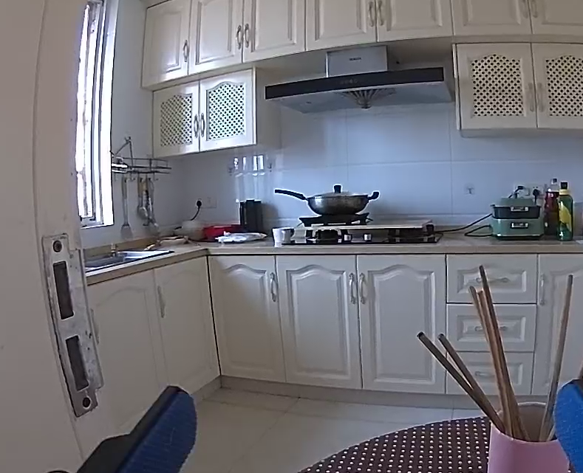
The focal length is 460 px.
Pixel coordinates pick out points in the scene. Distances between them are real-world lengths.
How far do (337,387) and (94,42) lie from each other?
2.286 metres

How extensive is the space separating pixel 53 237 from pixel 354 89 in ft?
6.193

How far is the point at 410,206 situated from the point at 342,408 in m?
1.080

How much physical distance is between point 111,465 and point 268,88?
2.238 m

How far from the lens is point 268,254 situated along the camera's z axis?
2.143 meters

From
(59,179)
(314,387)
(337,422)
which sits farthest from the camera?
(314,387)

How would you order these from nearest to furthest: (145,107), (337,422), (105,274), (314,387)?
(105,274), (337,422), (314,387), (145,107)

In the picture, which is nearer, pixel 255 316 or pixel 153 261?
pixel 153 261

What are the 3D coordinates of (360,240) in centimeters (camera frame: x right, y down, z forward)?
(31.3, 1.9, 208.6)

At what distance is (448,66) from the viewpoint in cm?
205.4

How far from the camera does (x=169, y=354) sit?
1.959 m

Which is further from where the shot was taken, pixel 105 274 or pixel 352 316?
pixel 352 316

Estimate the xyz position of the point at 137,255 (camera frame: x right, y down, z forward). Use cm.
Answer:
(-74.5, 8.3, 211.8)

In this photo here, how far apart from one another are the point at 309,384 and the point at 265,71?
1.619m

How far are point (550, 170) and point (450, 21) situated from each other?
2.935 ft

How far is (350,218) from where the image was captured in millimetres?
2266

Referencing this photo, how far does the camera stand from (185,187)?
2.911m

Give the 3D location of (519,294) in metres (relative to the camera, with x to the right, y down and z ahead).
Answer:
(0.918, 0.233, 1.685)

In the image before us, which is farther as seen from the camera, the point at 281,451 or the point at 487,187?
the point at 487,187

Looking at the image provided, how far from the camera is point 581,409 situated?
0.083 metres

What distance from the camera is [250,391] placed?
2.249 meters

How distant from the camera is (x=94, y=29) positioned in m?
2.294

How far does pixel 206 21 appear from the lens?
7.692ft
